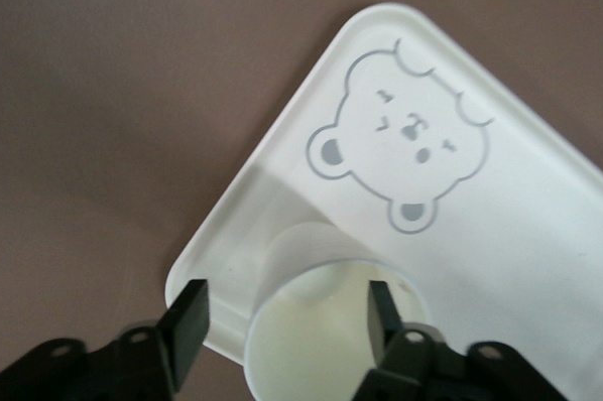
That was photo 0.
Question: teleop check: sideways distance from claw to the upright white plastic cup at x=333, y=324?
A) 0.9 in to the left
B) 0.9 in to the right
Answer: B)

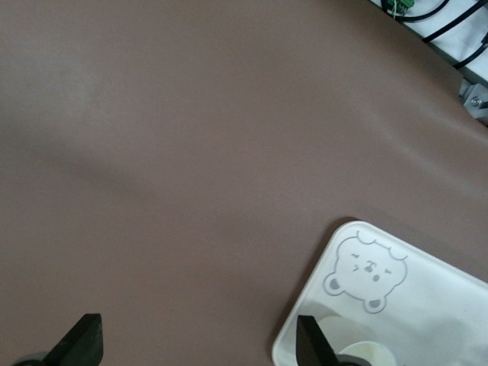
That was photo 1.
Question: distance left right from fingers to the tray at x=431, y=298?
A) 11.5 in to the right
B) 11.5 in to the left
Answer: A)

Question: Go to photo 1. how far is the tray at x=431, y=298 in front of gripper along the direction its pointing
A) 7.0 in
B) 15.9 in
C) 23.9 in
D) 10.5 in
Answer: D)

